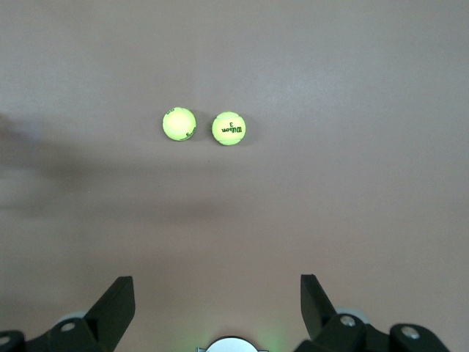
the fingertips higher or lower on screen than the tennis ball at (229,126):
lower
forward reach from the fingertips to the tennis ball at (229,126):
40.9 centimetres
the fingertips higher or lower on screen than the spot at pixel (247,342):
higher
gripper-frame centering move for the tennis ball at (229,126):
0.1 centimetres to the right, 11.3 centimetres up
